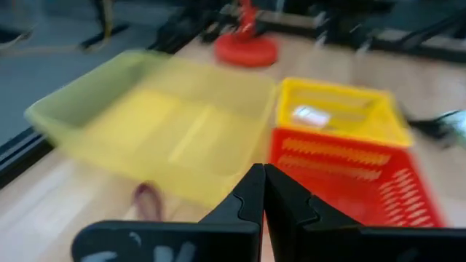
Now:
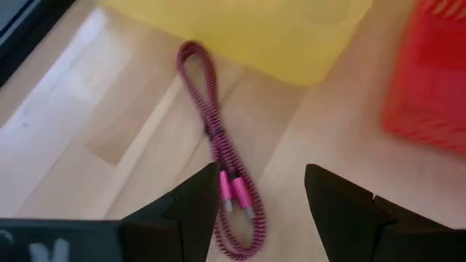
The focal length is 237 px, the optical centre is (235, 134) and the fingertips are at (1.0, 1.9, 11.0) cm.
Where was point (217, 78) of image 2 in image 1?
[162, 205]
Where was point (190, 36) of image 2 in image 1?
[143, 179]
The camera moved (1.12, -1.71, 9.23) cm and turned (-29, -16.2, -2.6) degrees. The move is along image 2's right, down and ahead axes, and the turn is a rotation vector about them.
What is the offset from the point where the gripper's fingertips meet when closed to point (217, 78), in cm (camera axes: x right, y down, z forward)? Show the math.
Same point in image 1: (162, 205)
Lens distortion: small
With the camera's turn undone = (162, 205) rotated by (29, 16.2, 2.6) degrees = (233, 79)
Disparity in x = 233 - 217 = 16 px
Pixels from centre = 233 - 235 = -2 px
Depth = (focal length · move right - pixels from centre · move ahead) / disparity = (237 · 1.12 - (-2) · 9.23) / 16 = (265.44 - (-18.46)) / 16 = 283.9 / 16 = 17.7 cm
Right of the camera = (x - centre x) · depth / focal length = (217 - 235) · 17.7 / 237 = -1.3 cm
Down from the camera = (y - centre y) · depth / focal length = (78 - 134) · 17.7 / 237 = -4.2 cm
Offset = (right, down, depth) - fingertips = (-1.3, -4.2, 17.7) - (1.0, 1.9, 11.0) = (-2.3, -6.1, 6.7) cm
Between the fingers? no
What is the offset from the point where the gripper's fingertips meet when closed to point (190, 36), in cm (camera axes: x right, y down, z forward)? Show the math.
Same point in image 1: (143, 179)
Lens distortion: small
With the camera's turn undone = (143, 179) rotated by (29, 16.2, 2.6) degrees = (214, 53)
Disparity in x = 214 - 190 = 24 px
Pixels from centre = 214 - 235 = -21 px
Depth = (focal length · move right - pixels from centre · move ahead) / disparity = (237 · 1.12 - (-21) · 9.23) / 24 = (265.44 - (-193.83)) / 24 = 459.27 / 24 = 19.1 cm
Right of the camera = (x - centre x) · depth / focal length = (190 - 235) · 19.1 / 237 = -3.6 cm
Down from the camera = (y - centre y) · depth / focal length = (36 - 134) · 19.1 / 237 = -7.9 cm
Offset = (right, down, depth) - fingertips = (-3.6, -7.9, 19.1) - (1.0, 1.9, 11.0) = (-4.6, -9.8, 8.1) cm
Between the fingers? no
